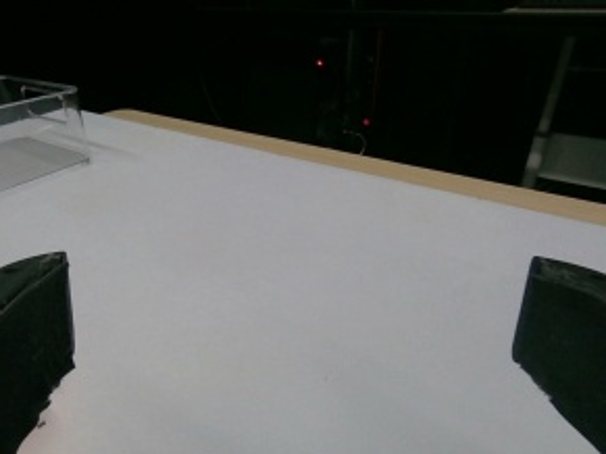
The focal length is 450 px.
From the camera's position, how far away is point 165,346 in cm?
23.1

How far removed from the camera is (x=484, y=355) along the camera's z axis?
0.773 ft

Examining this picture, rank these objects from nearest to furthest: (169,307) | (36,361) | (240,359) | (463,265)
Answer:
(36,361) → (240,359) → (169,307) → (463,265)

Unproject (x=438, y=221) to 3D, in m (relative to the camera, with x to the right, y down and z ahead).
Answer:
(0.102, -0.004, 0.361)

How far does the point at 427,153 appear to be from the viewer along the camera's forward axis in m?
1.486

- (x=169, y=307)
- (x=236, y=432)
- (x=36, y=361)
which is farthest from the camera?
(x=169, y=307)

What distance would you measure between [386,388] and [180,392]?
0.315 feet

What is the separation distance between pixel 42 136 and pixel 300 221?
0.269 meters

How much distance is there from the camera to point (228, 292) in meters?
0.274

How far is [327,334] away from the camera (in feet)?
0.806

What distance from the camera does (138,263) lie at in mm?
299

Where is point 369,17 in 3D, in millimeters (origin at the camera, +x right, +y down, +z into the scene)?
(155, -497, 1104)

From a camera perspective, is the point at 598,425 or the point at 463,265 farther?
the point at 463,265

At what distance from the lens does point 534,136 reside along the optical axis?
5.057ft

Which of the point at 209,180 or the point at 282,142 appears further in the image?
the point at 282,142

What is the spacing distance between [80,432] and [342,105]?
67.35 inches

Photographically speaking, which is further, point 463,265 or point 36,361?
point 463,265

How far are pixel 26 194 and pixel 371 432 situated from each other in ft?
1.206

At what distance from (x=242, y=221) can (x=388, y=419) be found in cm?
19.8

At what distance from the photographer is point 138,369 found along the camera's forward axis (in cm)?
21.6

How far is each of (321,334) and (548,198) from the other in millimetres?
299

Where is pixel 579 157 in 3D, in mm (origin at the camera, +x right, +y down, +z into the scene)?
(873, -222, 1554)

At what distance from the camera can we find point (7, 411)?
0.210ft
